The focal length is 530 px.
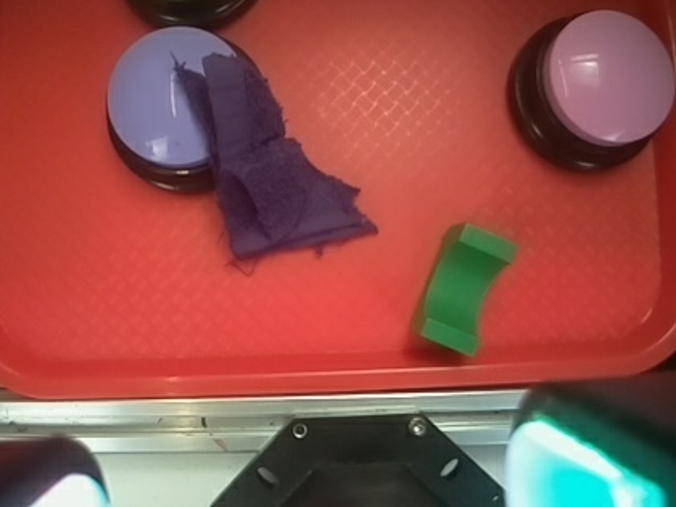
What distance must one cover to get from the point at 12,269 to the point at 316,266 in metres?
0.166

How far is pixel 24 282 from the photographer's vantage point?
0.277 meters

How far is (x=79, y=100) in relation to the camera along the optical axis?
28.7cm

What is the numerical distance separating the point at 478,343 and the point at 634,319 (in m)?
0.104

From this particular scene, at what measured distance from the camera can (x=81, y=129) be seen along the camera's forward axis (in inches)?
11.26

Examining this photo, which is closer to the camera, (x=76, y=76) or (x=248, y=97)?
(x=248, y=97)

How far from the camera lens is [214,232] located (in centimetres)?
28.6

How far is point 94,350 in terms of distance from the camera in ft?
0.910

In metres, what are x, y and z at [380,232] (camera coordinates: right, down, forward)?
(0.023, -0.011, 0.292)

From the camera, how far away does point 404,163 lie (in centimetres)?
29.6

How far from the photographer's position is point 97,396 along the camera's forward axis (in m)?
0.266

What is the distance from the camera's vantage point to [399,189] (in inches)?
11.59

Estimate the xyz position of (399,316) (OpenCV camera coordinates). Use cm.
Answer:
(3.4, 3.4, 28.9)

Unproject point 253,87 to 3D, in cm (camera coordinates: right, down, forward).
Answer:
(-3.9, -7.8, 24.9)

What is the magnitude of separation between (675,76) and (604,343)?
0.158 m

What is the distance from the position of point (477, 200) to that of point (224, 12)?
17.2 centimetres

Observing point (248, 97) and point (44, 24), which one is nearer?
point (248, 97)

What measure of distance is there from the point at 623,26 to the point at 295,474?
28.5cm

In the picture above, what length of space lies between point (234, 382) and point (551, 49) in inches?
9.27

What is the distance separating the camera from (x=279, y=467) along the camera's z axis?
26.0cm
